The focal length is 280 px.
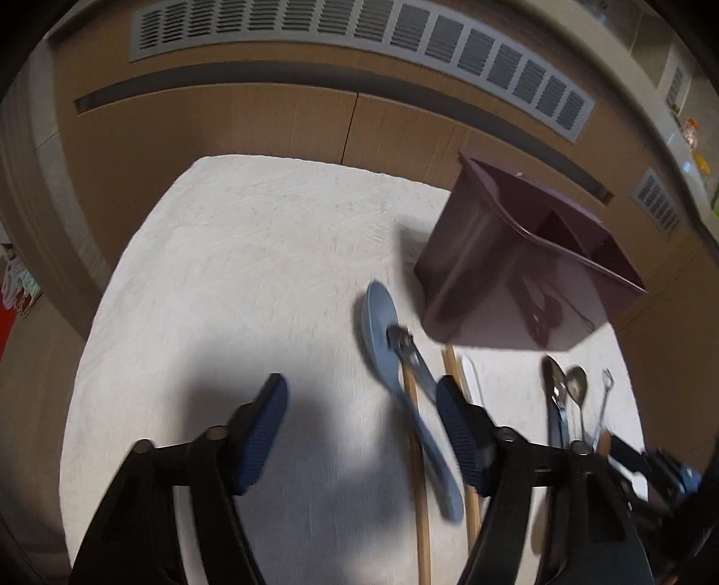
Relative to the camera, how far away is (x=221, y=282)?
16.9 cm

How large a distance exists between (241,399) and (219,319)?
53 mm

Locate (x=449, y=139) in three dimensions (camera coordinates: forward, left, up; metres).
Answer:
(0.273, -0.105, 0.195)

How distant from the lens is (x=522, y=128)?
24.6 centimetres

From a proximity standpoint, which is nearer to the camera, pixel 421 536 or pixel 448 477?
pixel 421 536

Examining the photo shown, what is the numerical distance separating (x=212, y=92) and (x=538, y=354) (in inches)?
16.77

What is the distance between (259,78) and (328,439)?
339 mm

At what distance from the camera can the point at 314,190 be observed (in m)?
0.254

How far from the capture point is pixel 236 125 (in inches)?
9.78

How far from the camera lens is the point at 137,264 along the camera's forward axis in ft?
0.505

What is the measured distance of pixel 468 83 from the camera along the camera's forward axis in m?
0.211

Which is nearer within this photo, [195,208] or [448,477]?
[448,477]

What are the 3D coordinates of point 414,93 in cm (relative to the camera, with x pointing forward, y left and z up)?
(23.4, -5.9, 23.0)

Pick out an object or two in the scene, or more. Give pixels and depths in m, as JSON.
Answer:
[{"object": "small metal utensil", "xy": [414, 355], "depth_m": 0.170}, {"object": "blue spoon", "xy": [381, 331], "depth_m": 0.167}]

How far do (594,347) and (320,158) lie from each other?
39.4 centimetres

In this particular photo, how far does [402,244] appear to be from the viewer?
0.772ft

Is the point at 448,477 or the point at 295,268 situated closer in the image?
the point at 448,477

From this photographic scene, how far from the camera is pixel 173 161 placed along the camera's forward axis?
0.883ft
